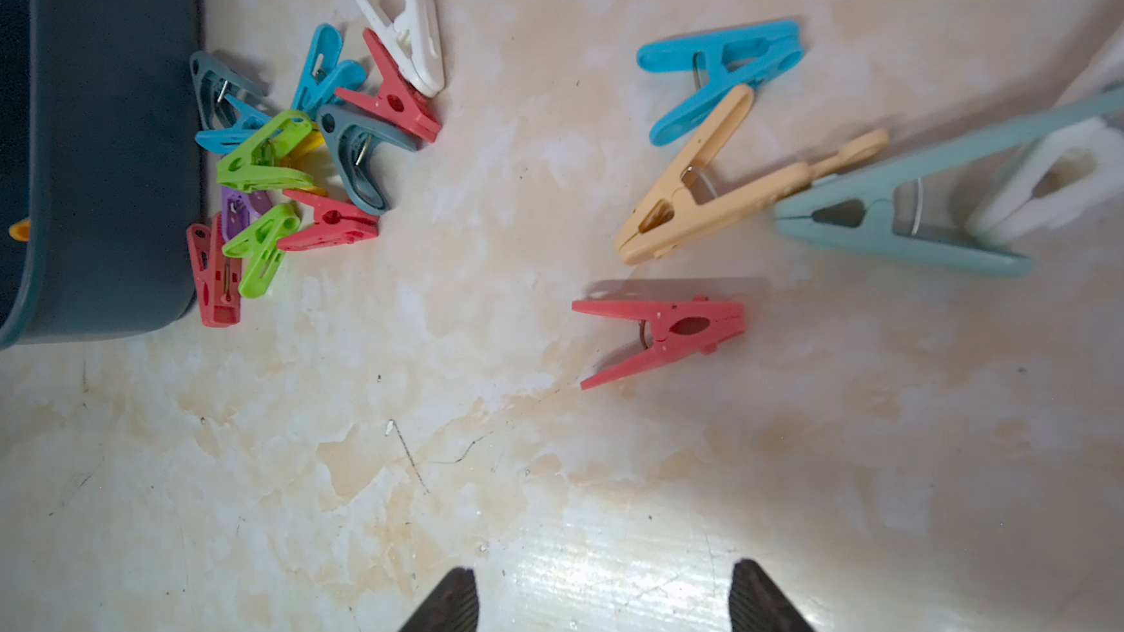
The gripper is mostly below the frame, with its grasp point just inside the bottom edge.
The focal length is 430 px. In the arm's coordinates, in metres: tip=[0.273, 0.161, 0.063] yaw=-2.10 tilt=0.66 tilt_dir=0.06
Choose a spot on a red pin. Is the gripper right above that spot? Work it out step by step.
Red pin: pixel (662, 330)
Going straight down, the gripper lands at: (675, 521)
Gap right in the image ≈ 0.000 m
Gap up in the image ≈ 0.060 m
Image right, in the arm's axes = (cos(yaw), sin(yaw)) = (cos(-2.10), sin(-2.10)) = (-0.505, -0.863)
Image up, in the arm's axes = (-sin(yaw), cos(yaw)) = (0.863, -0.505)
Move = gap right * image right + gap up * image up = 0.000 * (-0.505, -0.863) + 0.060 * (0.863, -0.505) = (0.052, -0.030) m
Target = tip + move = (0.273, 0.161) + (0.052, -0.030) = (0.325, 0.131) m
Distance to move = sqrt(0.052^2 + (-0.030)^2) = 0.060 m
Lined up (within 0.02 m)? 0.060 >= 0.02, so no
